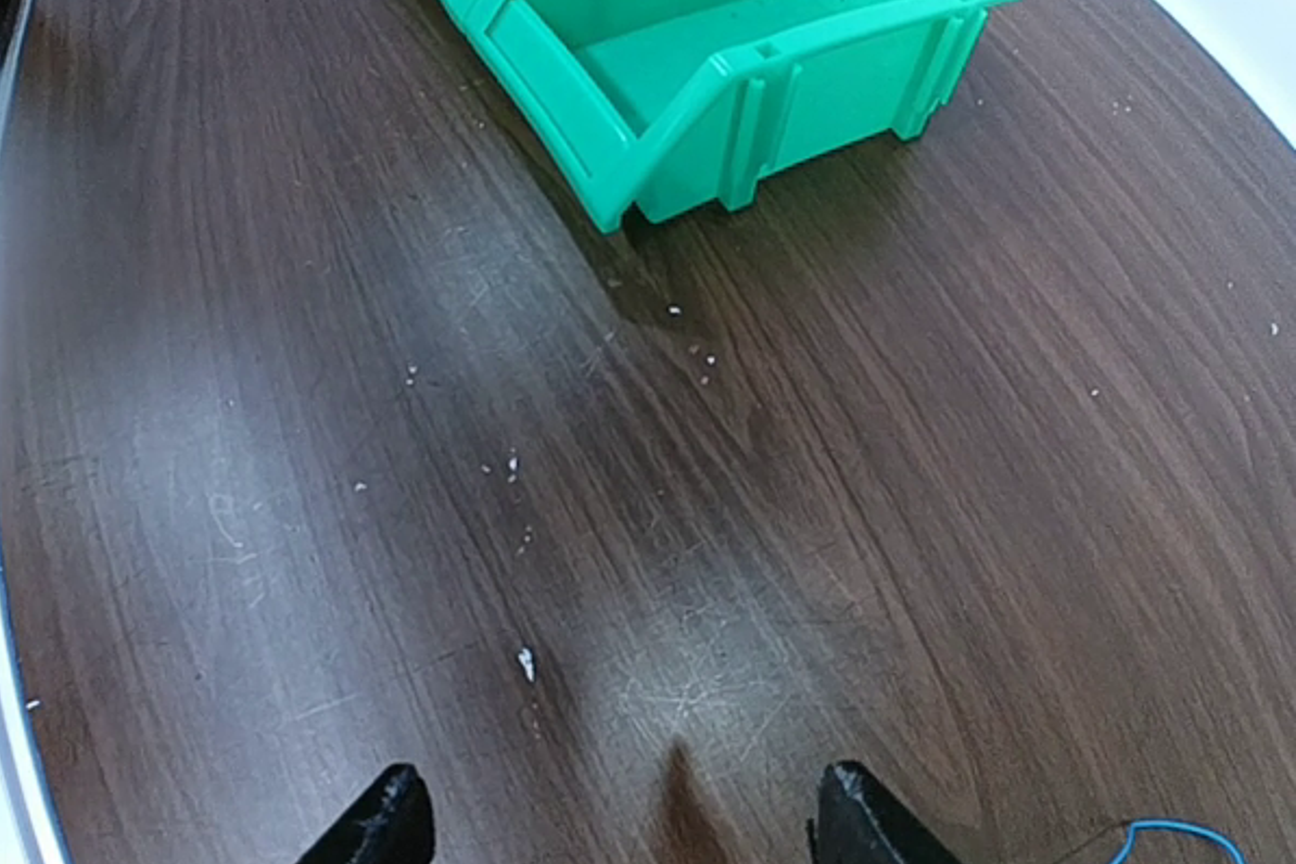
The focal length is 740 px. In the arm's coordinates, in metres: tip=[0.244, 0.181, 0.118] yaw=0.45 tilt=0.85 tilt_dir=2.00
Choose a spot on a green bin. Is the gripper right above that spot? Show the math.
Green bin: pixel (830, 22)
Spot straight below the gripper: (617, 771)
Gap right in the picture ≈ 0.068 m
Gap up in the picture ≈ 0.201 m
Picture right, in the arm's axes = (cos(yaw), sin(yaw)) = (cos(0.45), sin(0.45)) = (0.900, 0.435)
Picture up, in the arm's axes = (-sin(yaw), cos(yaw)) = (-0.435, 0.900)
Move = gap right × picture right + gap up × picture up = 0.068 × (0.900, 0.435) + 0.201 × (-0.435, 0.900) = (-0.026, 0.210) m
Target = tip + move = (0.244, 0.181) + (-0.026, 0.210) = (0.218, 0.391) m
Length of the move = √((-0.026)² + 0.210²) = 0.212 m
Lined up (within 0.02 m)? 0.212 ≥ 0.02, so no
